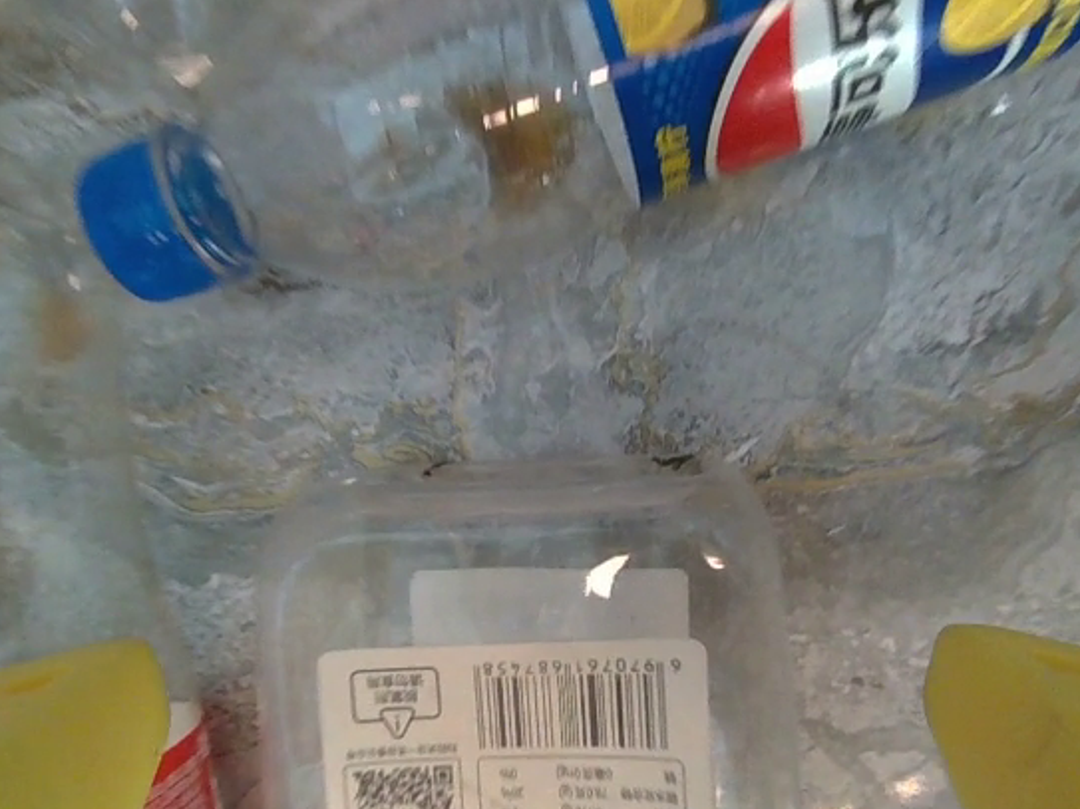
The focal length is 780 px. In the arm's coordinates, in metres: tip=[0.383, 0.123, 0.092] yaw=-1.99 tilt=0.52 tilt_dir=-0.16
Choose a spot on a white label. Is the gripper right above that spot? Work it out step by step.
White label: at (532, 746)
Going straight down, the gripper lands at: (569, 621)
Error right in the picture ≈ -0.006 m
Error up in the picture ≈ -0.019 m
Picture right, in the arm's axes = (cos(yaw), sin(yaw)) = (cos(-1.99), sin(-1.99)) = (-0.407, -0.913)
Picture up, in the arm's axes = (-sin(yaw), cos(yaw)) = (0.913, -0.407)
Move = error right × picture right + error up × picture up = -0.006 × (-0.407, -0.913) + (-0.019) × (0.913, -0.407) = (-0.015, 0.013) m
Target = tip + move = (0.383, 0.123) + (-0.015, 0.013) = (0.368, 0.136) m
Length of the move = √((-0.015)² + 0.013²) = 0.01985 m
Lined up (within 0.02 m)? 0.01985 < 0.02, so yes
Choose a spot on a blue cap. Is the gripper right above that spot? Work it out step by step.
Blue cap: at (166, 219)
Going straight down, the gripper lands at: (569, 621)
Error right in the picture ≈ -0.070 m
Error up in the picture ≈ 0.068 m
Picture right, in the arm's axes = (cos(yaw), sin(yaw)) = (cos(-1.99), sin(-1.99)) = (-0.407, -0.913)
Picture up, in the arm's axes = (-sin(yaw), cos(yaw)) = (0.913, -0.407)
Move = error right × picture right + error up × picture up = -0.070 × (-0.407, -0.913) + 0.068 × (0.913, -0.407) = (0.091, 0.036) m
Target = tip + move = (0.383, 0.123) + (0.091, 0.036) = (0.474, 0.159) m
Length of the move = √(0.091² + 0.036²) = 0.098 m
Lined up (within 0.02 m)? 0.098 ≥ 0.02, so no
